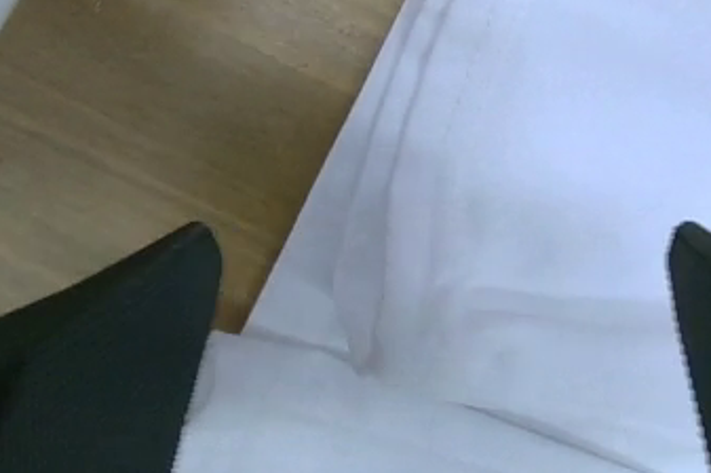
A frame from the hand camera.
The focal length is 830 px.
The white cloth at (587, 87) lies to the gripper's right.
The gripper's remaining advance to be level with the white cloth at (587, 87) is 7.3cm.
